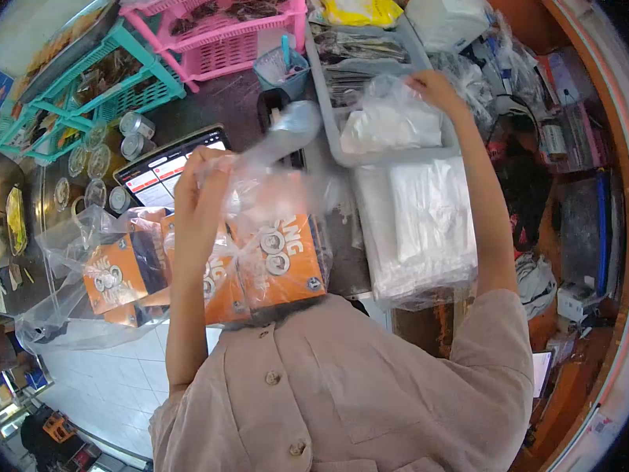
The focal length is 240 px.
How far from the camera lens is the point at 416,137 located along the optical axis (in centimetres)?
41.9

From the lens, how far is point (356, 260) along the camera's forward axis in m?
0.51

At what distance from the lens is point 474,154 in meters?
0.28

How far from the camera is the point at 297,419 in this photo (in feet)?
0.50

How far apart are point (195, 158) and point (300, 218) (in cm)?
16.6

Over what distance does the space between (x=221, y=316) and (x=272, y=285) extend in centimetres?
9.2

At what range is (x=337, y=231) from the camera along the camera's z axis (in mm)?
517

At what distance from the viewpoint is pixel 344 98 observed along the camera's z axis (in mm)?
452

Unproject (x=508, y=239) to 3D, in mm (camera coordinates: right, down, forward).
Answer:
(269, 5, 255)

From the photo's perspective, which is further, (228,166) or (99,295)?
(99,295)

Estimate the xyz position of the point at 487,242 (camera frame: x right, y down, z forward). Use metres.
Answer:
(0.241, 0.009, 0.276)

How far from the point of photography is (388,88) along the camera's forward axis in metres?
0.38

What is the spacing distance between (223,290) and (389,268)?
0.33m

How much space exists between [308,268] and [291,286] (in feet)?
0.11

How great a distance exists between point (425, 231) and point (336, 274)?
21.8cm

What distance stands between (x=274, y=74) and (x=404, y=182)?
0.35 m

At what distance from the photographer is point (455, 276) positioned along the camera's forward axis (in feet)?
1.68

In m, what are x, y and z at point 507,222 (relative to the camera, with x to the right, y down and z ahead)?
(0.269, -0.018, 0.258)

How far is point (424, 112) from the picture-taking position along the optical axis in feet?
1.25
